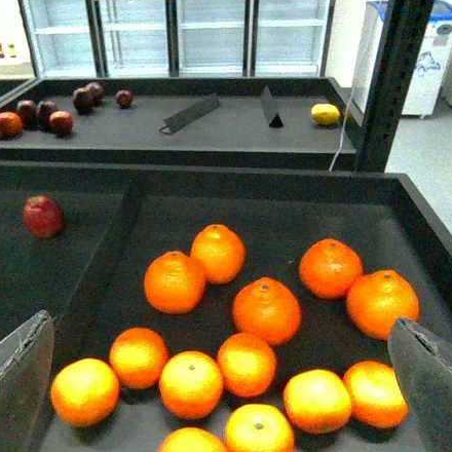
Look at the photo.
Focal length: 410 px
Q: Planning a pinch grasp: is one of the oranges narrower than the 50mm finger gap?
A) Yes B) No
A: B
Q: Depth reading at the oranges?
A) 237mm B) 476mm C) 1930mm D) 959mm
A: B
